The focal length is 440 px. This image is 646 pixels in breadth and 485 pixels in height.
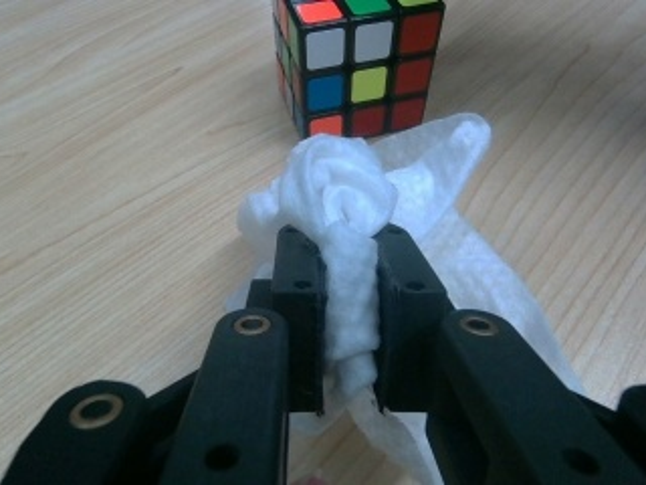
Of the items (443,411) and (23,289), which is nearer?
(443,411)

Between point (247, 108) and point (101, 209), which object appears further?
point (247, 108)

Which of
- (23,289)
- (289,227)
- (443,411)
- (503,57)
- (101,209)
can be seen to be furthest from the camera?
(503,57)

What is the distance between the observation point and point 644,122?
0.682 ft

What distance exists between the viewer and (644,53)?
0.241 metres

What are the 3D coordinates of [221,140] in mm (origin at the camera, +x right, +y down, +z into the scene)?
(-48, -48, 203)

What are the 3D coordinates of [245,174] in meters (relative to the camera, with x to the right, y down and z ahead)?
(-0.034, -0.029, 0.190)

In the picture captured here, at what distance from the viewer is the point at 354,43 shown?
16.3 centimetres

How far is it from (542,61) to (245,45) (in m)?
0.164

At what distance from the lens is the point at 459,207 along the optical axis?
0.177 meters

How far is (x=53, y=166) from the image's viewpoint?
0.194 m

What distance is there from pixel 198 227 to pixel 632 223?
0.168 metres

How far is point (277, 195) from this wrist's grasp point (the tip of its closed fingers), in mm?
25

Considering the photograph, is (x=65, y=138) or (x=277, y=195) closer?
(x=277, y=195)

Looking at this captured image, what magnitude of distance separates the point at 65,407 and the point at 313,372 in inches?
1.57

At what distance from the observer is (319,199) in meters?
0.099

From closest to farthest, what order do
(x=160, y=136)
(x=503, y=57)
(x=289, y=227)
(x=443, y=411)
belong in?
(x=443, y=411) < (x=289, y=227) < (x=160, y=136) < (x=503, y=57)

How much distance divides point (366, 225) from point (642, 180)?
0.151 m

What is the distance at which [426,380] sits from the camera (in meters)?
0.078

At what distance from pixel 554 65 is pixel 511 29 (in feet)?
0.131

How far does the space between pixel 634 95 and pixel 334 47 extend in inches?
6.21

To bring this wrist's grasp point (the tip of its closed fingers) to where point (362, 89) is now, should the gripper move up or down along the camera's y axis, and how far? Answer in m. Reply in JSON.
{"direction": "up", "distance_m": 0.070}

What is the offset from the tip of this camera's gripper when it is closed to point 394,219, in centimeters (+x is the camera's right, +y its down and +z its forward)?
(1.6, -1.4, 0.3)

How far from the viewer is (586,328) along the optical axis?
147 mm

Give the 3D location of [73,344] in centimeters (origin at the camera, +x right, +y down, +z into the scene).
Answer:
(-8.4, 3.4, 14.2)

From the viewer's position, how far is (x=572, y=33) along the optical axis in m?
0.254

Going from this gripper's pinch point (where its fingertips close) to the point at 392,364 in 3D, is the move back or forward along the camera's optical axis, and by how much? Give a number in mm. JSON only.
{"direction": "back", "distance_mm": 35}
